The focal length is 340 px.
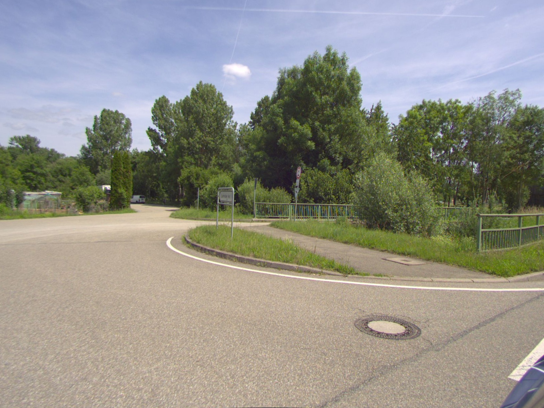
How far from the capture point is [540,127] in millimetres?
38065

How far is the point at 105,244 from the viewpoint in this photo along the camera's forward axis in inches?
381

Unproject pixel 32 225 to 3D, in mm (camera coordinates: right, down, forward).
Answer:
(-10960, 963, 15407)

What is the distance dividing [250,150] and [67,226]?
62.7ft

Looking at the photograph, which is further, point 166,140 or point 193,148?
point 166,140

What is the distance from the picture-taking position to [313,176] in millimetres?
25797

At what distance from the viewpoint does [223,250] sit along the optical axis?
8127mm

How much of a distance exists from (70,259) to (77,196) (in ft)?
91.2

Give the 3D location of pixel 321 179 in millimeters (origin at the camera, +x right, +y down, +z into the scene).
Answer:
(3748, -1826, 25456)

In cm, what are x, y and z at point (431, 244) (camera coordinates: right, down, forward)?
(442, 109, 940)

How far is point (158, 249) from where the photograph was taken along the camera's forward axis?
8.97 meters

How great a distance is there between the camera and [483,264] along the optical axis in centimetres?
725

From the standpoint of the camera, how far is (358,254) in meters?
8.33

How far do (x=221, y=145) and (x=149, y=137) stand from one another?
2536cm

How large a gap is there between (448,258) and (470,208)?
42.7 feet

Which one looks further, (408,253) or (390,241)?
(390,241)

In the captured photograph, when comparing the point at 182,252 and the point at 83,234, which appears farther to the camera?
the point at 83,234

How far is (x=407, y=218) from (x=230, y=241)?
8997 millimetres

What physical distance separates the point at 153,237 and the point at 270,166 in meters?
23.5

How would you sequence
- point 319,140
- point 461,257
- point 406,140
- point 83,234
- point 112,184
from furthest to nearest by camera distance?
point 112,184 > point 406,140 > point 319,140 > point 83,234 > point 461,257

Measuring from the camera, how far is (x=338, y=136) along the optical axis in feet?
90.0

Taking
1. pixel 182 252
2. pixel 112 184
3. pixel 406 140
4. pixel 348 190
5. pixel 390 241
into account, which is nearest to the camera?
pixel 182 252

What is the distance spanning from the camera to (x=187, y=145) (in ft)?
188
